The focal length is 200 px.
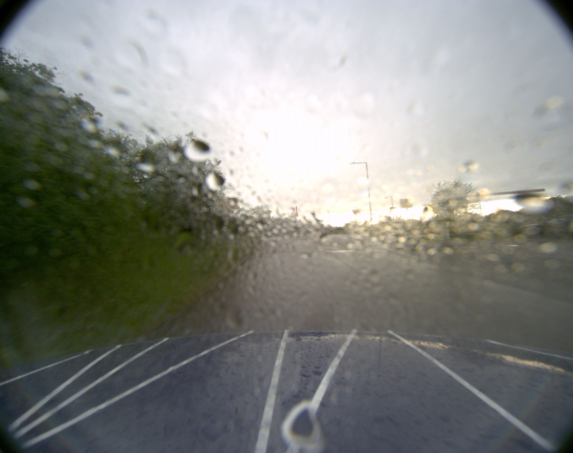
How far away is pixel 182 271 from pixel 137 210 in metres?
3.01

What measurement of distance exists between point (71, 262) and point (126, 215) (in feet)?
3.18

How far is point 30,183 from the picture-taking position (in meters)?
2.12

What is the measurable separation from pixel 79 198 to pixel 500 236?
850 inches

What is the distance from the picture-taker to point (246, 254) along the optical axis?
965cm

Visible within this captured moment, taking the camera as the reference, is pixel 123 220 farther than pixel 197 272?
No

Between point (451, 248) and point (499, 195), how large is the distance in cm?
282

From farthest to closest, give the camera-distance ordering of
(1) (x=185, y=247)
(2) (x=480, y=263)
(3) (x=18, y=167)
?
(1) (x=185, y=247), (2) (x=480, y=263), (3) (x=18, y=167)

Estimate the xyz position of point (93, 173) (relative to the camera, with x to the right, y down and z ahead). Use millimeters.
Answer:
(-2782, -782, 2879)

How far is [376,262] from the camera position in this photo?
8.41 m

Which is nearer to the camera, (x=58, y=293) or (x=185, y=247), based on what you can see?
(x=58, y=293)

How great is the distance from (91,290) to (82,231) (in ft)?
3.98

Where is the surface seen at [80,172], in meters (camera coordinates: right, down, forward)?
(-2.81, -0.76, 2.73)

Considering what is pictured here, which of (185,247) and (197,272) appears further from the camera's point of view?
(185,247)

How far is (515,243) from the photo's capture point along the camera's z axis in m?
11.1

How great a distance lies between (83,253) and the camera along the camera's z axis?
2633mm

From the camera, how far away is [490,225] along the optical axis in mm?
25780

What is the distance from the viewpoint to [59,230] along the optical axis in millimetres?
2842

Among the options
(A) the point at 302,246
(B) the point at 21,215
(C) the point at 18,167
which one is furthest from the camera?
(A) the point at 302,246

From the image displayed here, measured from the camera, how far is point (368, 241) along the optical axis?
16477 millimetres

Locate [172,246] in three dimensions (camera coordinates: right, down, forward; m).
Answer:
(-6.43, 1.01, 11.25)

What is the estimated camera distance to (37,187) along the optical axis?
2.22 metres

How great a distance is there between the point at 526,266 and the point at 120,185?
1021cm
